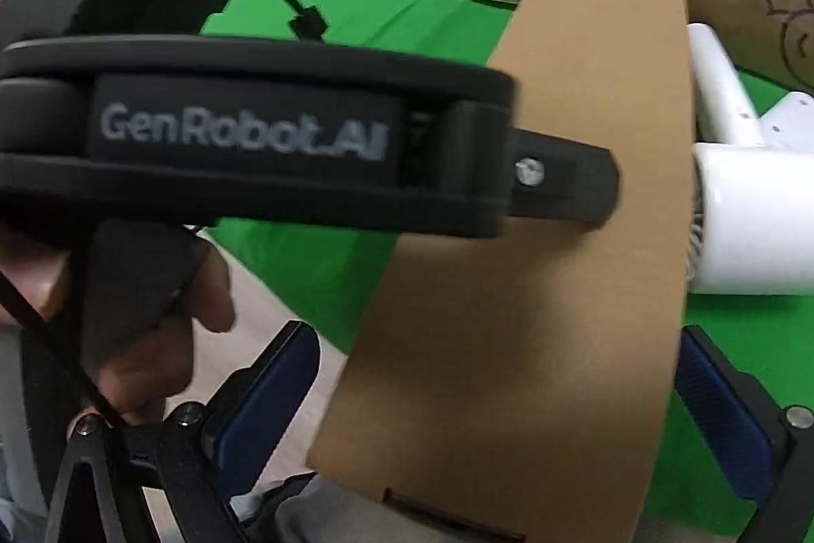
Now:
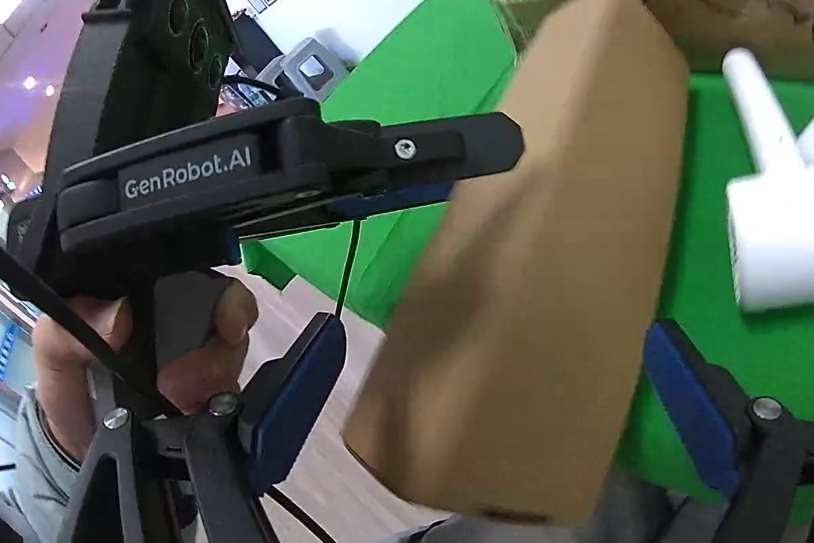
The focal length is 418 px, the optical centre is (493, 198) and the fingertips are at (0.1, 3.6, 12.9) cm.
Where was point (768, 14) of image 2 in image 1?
out of view
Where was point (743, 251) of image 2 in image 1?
[716, 224]
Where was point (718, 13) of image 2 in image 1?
out of view
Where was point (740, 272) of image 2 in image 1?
[706, 246]
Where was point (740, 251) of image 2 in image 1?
[711, 223]
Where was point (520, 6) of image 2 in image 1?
out of view
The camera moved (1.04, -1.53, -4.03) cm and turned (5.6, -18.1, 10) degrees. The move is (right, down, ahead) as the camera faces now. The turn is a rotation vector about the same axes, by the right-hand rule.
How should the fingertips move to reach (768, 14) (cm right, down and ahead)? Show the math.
Match in image 1: out of view, so can't triangulate
Estimated depth ≈ 17.8 cm
Right of the camera ≈ 15.3 cm
Down from the camera ≈ -10.2 cm
From the fingertips = (right, down, depth) - fingertips = (15.3, -10.2, 17.8) - (0.1, 3.6, 12.9) = (15.2, -13.8, 4.9) cm
Is that point where the fingertips would close? no
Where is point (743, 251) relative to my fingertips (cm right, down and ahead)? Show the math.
Match in image 1: (716, 224)
Lens distortion: noticeable, but triangulation still works here
With the camera's turn undone = (716, 224) rotated by (-5.6, 18.1, -10) degrees = (937, 214)
Disparity in x = 937 - 743 = 194 px
Pixels from centre = 937 - 493 = 444 px
Depth = (focal length × move right - pixels from centre × move ahead) / disparity = (418 × 1.04 - 444 × (-4.03)) / 194 = (434.72 - (-1789.32)) / 194 = 2224.04 / 194 = 11.5 cm
Right of the camera ≈ 8.0 cm
Down from the camera ≈ 1.7 cm
From the fingertips = (right, down, depth) - fingertips = (8.0, 1.7, 11.5) - (0.1, 3.6, 12.9) = (7.9, -1.9, -1.4) cm
Is that point where the fingertips would close? no
